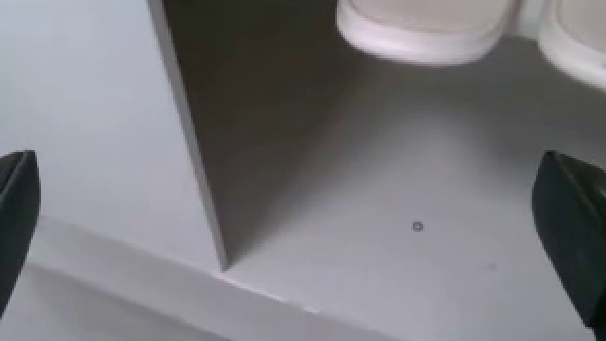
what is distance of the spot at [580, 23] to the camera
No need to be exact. 0.29 meters
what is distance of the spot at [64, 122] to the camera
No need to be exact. 0.40 meters
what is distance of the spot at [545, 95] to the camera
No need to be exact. 0.55 meters
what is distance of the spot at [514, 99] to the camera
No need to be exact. 0.55 meters
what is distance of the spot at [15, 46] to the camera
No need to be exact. 0.35 meters
